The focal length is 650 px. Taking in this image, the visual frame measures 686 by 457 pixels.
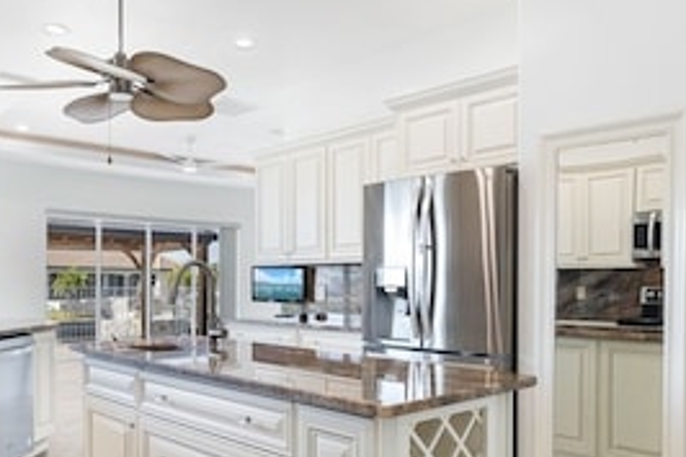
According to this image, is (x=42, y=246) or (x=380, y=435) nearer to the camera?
(x=380, y=435)

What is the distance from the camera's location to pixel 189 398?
6.94 ft

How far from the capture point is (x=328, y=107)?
565 centimetres

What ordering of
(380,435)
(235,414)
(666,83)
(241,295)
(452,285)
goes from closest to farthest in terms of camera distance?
(380,435) < (235,414) < (666,83) < (452,285) < (241,295)

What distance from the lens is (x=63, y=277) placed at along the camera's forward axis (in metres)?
8.00

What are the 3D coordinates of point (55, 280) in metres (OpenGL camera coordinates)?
(-3.64, -0.67, -7.91)

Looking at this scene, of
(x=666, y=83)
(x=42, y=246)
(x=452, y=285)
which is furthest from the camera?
(x=42, y=246)

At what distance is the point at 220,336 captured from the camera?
117 inches

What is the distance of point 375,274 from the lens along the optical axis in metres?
3.95

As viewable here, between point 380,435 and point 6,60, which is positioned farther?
point 6,60

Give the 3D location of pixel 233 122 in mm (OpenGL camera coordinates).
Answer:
(-1161, 1059, -6759)

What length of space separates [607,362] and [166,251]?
7.03 metres

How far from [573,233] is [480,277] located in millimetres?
493

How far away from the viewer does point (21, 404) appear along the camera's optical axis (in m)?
3.90

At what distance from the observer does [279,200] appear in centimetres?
543

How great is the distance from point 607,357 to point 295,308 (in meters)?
3.05

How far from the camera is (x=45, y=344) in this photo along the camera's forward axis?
4.33 metres

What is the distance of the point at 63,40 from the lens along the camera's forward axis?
15.1 feet

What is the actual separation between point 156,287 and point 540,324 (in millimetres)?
6706

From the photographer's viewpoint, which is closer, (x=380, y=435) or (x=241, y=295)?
(x=380, y=435)

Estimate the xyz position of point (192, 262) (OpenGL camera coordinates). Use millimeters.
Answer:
(-639, -149, -2667)

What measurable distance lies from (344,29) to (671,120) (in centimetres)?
245

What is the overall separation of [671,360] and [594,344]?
1.10ft
